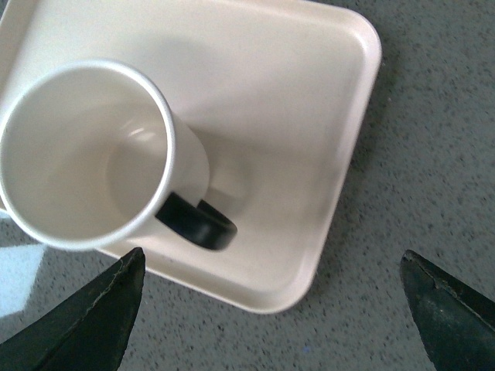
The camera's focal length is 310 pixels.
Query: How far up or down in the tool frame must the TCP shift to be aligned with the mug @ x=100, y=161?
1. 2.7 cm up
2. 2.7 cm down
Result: 2
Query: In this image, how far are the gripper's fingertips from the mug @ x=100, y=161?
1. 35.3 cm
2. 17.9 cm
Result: 2
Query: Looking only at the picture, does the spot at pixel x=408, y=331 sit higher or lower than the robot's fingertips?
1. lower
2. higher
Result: 1
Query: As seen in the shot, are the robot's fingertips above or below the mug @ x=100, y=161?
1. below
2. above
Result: 1
